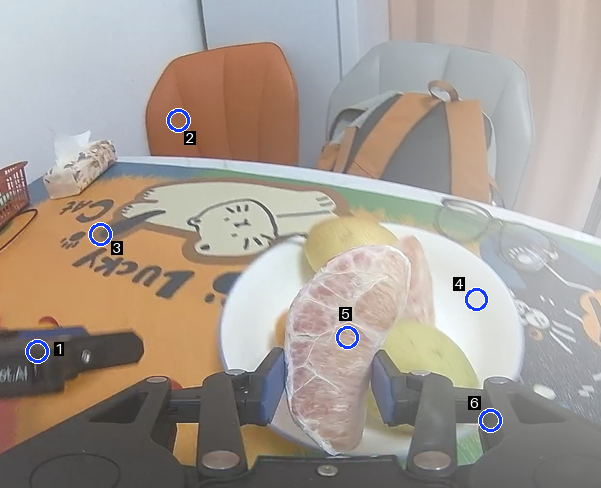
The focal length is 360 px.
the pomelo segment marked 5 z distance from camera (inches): 5
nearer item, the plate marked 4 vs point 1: point 1
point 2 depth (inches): 40
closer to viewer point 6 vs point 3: point 6
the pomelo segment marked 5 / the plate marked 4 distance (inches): 6
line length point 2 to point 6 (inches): 45
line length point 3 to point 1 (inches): 15
